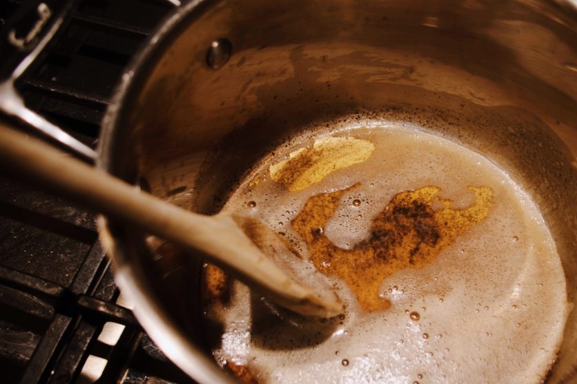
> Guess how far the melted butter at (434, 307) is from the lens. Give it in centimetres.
The camera is 29.6 cm from the melted butter at (434, 307).
